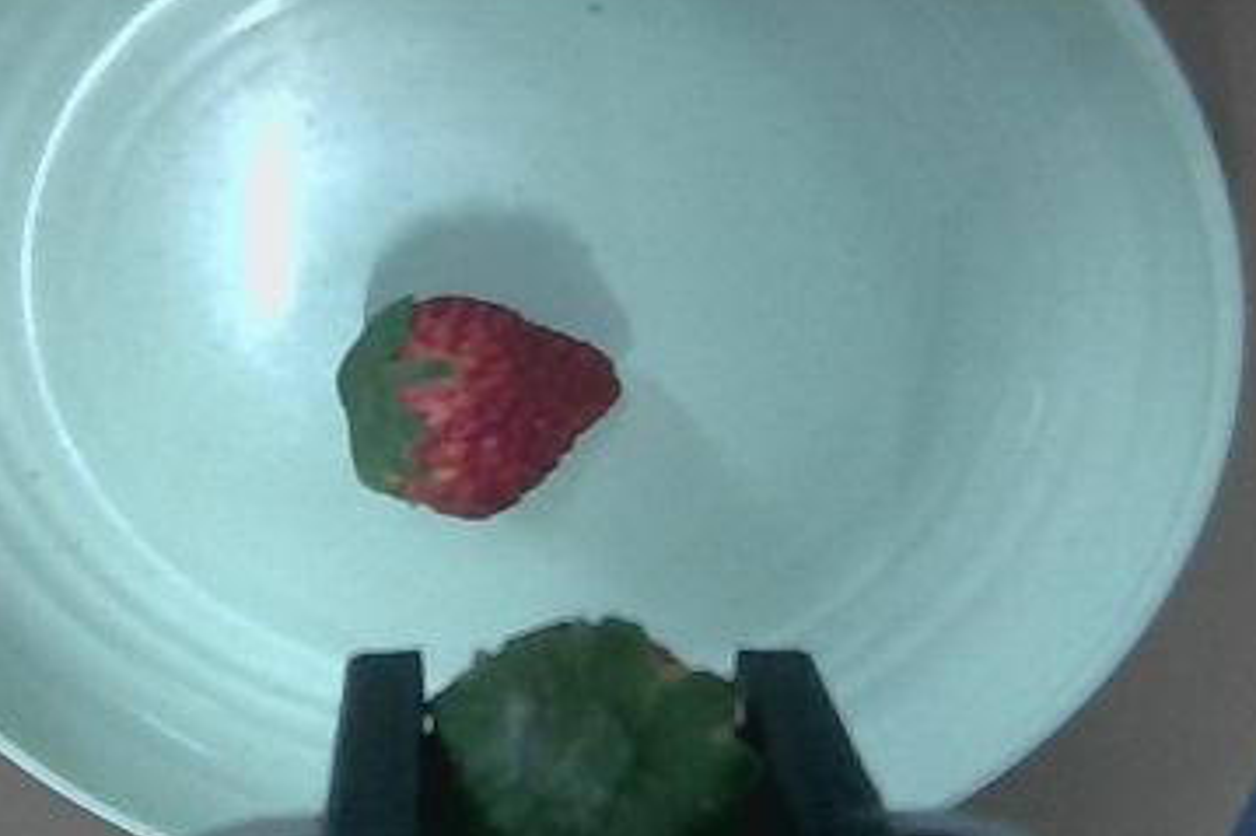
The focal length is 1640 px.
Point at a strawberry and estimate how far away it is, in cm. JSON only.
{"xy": [467, 397], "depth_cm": 21.6}
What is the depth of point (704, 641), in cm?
26.6
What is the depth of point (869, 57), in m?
0.208
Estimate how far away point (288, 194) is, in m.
0.226
